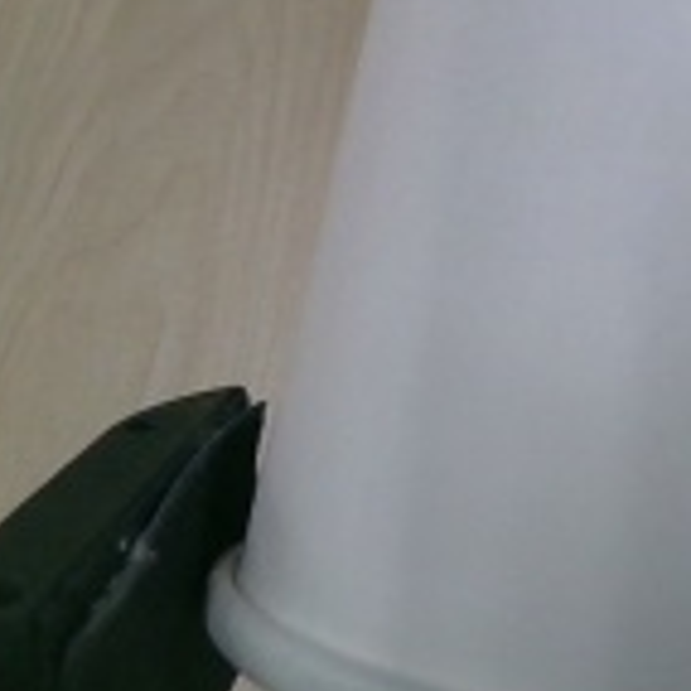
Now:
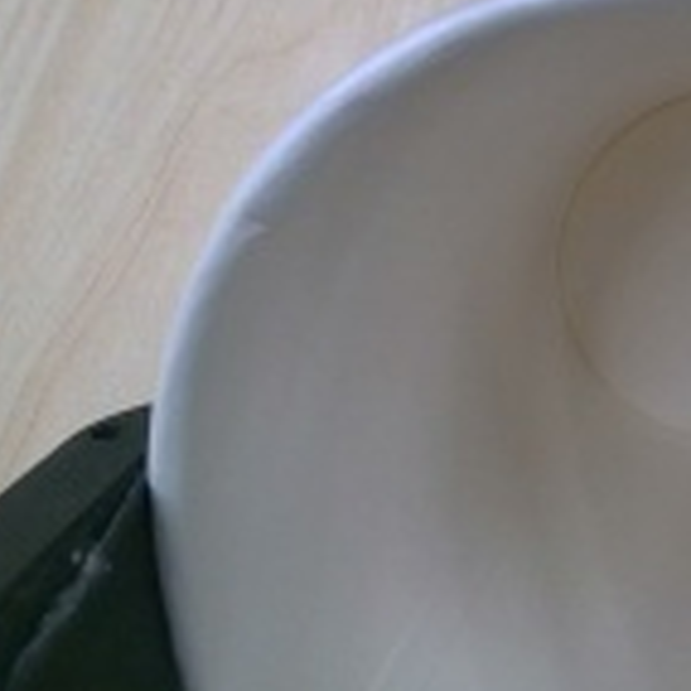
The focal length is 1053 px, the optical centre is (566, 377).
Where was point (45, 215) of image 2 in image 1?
out of view
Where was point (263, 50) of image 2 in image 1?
[92, 244]
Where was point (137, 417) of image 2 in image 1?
on the gripper
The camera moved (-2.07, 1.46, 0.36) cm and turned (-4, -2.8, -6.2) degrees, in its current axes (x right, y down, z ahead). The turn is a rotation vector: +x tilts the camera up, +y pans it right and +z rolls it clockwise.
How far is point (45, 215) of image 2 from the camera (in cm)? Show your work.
Same point in image 1: out of view, so can't triangulate
Estimated depth ~ 20.7 cm
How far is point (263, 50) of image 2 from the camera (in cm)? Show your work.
Same point in image 1: (92, 244)
Lens distortion: small
Corrected for the turn = (92, 244) rotated by (4, 2.8, 6.2) degrees = (168, 125)
Shift in x = 168 - 263 = -95 px
Pixels from centre = 168 - 566 = -398 px
Depth = (focal length * move right - pixels from centre * move ahead) / shift = (1053 * (-2.07) - (-398) * 0.36) / (-95) = (-2179.71 - (-143.28)) / (-95) = -2036.43 / (-95) = 21.4 cm
